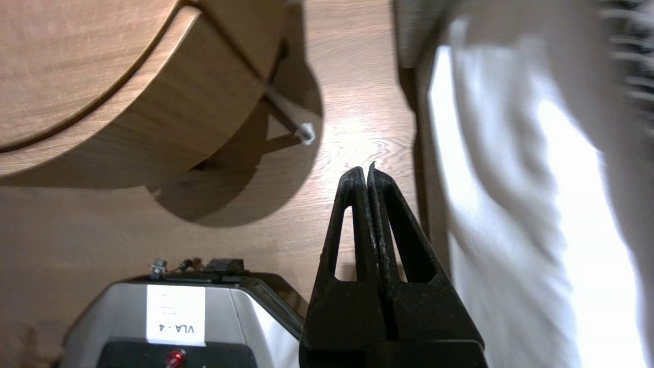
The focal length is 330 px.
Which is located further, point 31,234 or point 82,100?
point 31,234

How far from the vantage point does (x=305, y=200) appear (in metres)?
0.808

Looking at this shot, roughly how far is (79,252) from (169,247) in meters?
0.246

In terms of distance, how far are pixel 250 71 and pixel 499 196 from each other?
0.266m

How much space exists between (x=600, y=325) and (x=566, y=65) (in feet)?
0.558

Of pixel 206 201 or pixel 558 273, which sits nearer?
pixel 558 273

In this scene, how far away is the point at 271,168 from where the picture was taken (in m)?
0.821

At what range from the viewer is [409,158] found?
79.0 centimetres

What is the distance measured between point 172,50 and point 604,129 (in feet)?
0.909

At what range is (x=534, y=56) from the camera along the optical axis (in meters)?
0.244

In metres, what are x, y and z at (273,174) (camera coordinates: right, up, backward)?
(-0.135, 0.029, -0.819)

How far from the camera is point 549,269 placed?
239mm

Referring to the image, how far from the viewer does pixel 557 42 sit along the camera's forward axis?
0.222 meters

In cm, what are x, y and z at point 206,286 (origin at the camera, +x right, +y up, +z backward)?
(-20.3, -16.9, -55.1)

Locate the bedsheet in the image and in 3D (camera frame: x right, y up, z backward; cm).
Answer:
(587, 229), at (16.9, -2.8, -21.0)

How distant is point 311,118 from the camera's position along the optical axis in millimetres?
821

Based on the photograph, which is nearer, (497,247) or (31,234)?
(497,247)

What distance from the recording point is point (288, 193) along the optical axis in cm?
81.3
